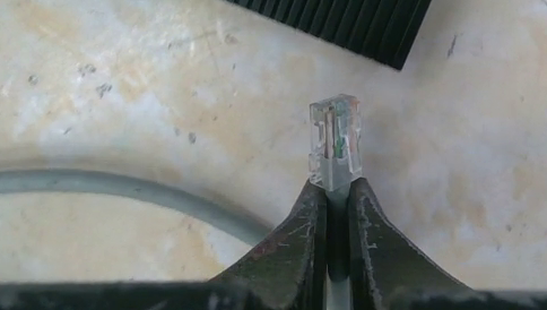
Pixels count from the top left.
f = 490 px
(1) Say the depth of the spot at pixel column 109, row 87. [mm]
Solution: 151 mm.
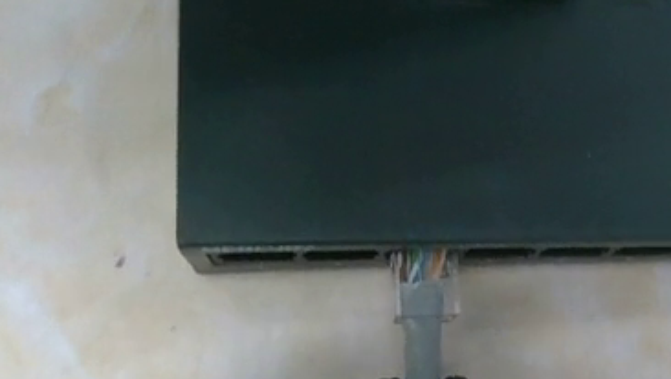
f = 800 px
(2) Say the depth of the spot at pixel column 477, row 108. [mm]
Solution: 139 mm.
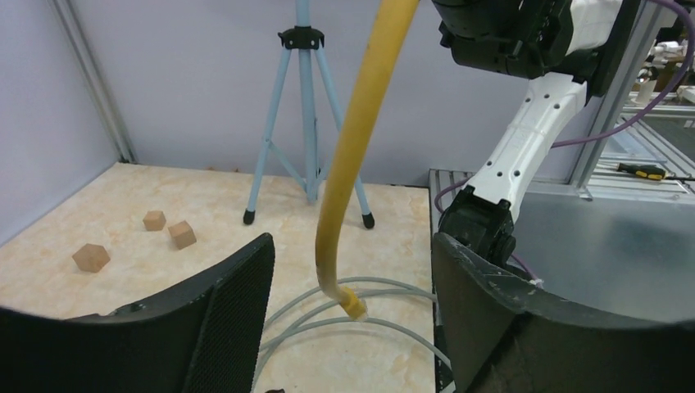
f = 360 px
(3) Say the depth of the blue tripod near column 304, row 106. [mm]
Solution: 579 mm.
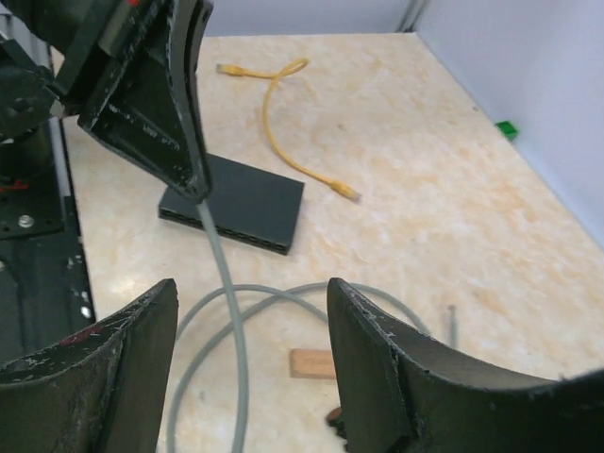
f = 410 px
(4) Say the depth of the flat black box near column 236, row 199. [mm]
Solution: 482 mm.
